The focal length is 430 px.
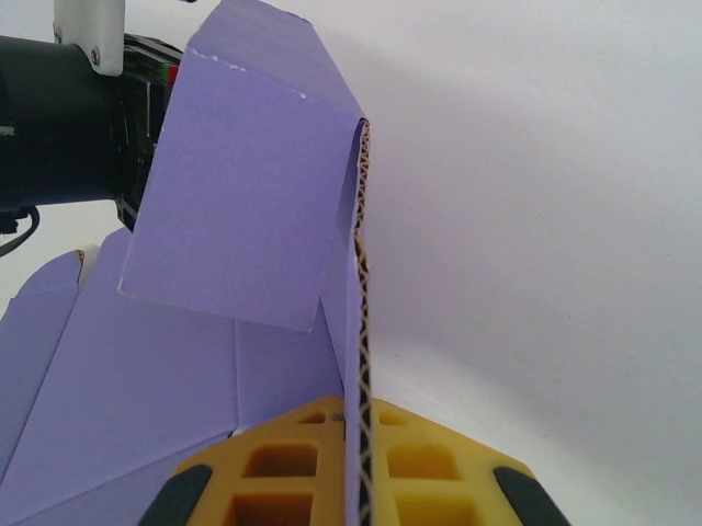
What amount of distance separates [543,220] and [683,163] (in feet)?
0.246

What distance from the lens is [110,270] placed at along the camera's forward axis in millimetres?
286

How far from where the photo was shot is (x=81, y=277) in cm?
28.7

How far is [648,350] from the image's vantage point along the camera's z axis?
19.0 centimetres

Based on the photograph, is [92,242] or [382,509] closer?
[382,509]

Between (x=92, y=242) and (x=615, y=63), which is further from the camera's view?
(x=92, y=242)

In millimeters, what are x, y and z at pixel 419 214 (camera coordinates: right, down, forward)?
(37, -27, 242)

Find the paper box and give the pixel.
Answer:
[247,208]

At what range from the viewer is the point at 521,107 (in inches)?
9.87

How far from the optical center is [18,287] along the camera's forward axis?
0.298 meters

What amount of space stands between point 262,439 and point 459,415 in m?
0.148

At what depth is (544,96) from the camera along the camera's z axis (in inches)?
9.82

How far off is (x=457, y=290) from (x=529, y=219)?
0.054m

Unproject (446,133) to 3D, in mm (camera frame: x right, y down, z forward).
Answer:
(56, -78, 257)

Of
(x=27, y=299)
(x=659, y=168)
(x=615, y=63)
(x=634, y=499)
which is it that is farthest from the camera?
(x=27, y=299)

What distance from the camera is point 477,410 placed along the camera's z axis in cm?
19.9

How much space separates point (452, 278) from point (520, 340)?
0.045 meters

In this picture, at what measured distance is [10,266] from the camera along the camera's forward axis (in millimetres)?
306
